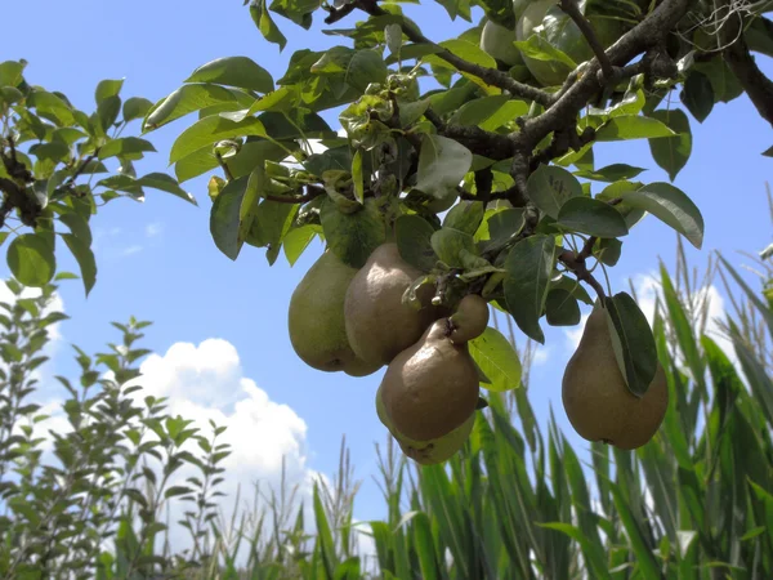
- Compare the point at 693,34 with the pear stem at pixel 581,270: which one is closer to the camera?
A. the pear stem at pixel 581,270
B. the point at 693,34
- A
- How far is the pear at pixel 610,392 from the pear stem at pixel 581,270?
A. 151 mm
B. 88 mm
- B
- Report the depth value at the green leaf at pixel 528,282.
A. 1197 mm
B. 1731 mm
C. 828 mm
- C
- From where this photo was taken, how far away is the pear at pixel 610,392?
A. 442 mm
B. 627 mm
C. 889 mm
D. 312 mm
- C
